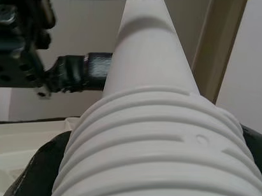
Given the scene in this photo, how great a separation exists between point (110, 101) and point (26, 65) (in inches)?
3.33

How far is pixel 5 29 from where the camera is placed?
4.67 inches

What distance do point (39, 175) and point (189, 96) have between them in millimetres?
43

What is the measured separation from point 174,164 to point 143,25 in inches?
2.52

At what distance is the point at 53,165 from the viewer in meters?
0.067

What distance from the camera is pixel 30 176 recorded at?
6.4 centimetres

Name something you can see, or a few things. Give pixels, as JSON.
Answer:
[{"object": "thread ridges", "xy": [162, 171]}]

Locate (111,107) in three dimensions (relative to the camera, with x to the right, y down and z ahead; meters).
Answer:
(-0.005, 0.002, 0.061)

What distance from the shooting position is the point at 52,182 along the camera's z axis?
6.3cm

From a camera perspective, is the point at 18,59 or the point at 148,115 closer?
the point at 148,115

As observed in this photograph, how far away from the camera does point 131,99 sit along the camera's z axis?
6.1 centimetres

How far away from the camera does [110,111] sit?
61 mm

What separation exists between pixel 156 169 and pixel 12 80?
0.113m

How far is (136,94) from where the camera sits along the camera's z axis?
63 millimetres

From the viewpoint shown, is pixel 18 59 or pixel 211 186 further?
pixel 18 59

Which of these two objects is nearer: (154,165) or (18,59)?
(154,165)

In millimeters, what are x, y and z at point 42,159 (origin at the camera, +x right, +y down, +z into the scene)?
(-24, 17, 69)

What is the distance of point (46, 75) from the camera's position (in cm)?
14.6
